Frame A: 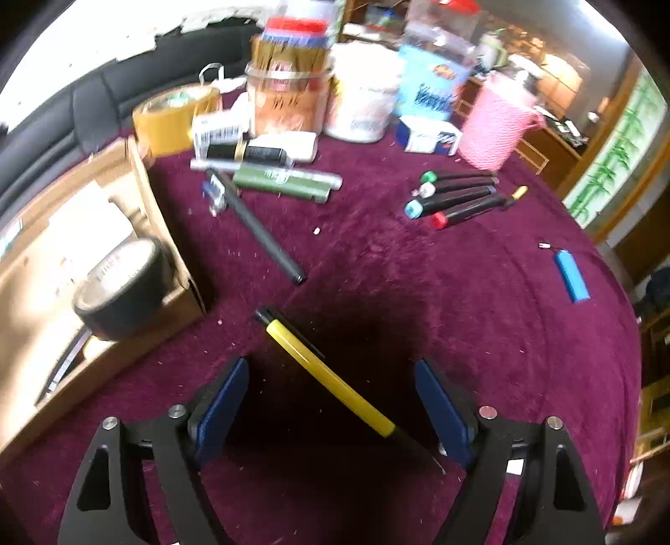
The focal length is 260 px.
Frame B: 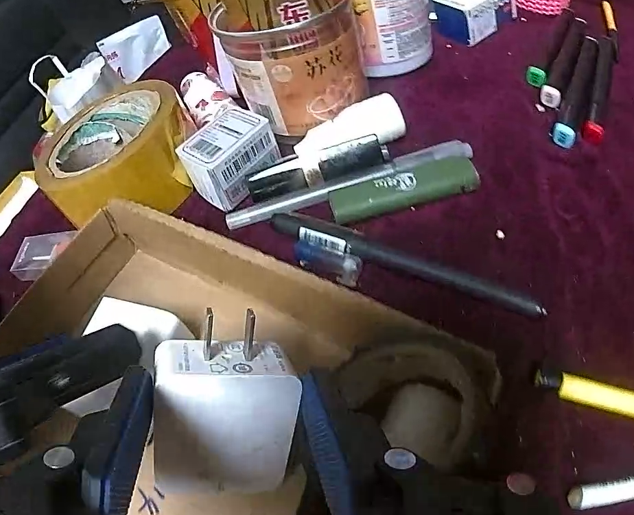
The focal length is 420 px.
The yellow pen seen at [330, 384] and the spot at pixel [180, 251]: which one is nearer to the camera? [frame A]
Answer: The yellow pen seen at [330, 384]
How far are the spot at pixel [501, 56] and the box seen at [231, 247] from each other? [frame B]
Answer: 25.7 cm
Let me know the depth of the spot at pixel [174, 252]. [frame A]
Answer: 10.9 cm
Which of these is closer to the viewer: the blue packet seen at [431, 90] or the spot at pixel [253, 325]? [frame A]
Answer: The spot at pixel [253, 325]
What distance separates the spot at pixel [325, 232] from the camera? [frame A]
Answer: 18.2 cm
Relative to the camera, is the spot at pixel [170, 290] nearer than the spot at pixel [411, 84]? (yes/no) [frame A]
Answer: Yes
